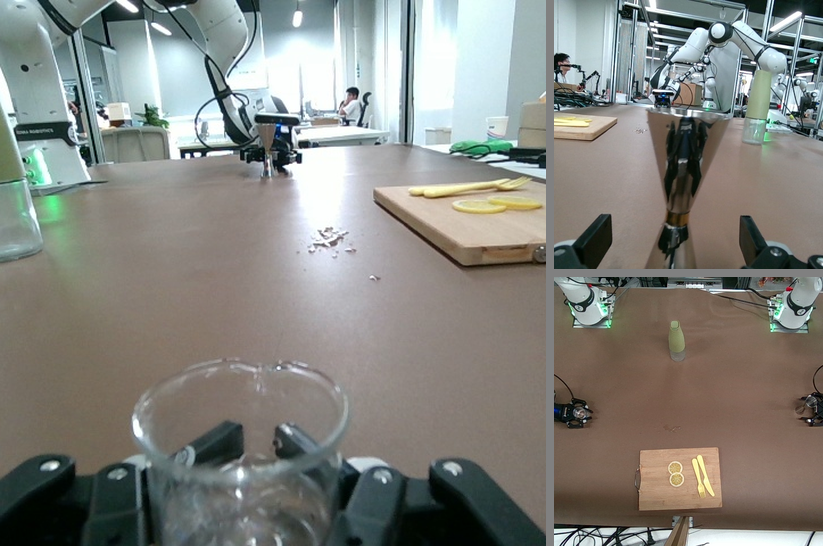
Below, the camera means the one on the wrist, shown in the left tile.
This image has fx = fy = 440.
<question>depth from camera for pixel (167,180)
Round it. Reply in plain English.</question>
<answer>From the viewpoint of this photo, pixel (167,180) is 107 cm away.</answer>
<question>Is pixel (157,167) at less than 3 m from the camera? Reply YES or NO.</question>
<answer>YES</answer>
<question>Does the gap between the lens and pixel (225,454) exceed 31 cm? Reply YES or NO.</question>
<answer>NO</answer>
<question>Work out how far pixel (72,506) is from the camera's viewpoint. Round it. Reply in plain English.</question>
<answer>From the lens, pixel (72,506) is about 10 cm away.</answer>
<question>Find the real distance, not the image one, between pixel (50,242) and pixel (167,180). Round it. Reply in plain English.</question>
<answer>Going straight from pixel (50,242) to pixel (167,180) covers 55 cm.</answer>
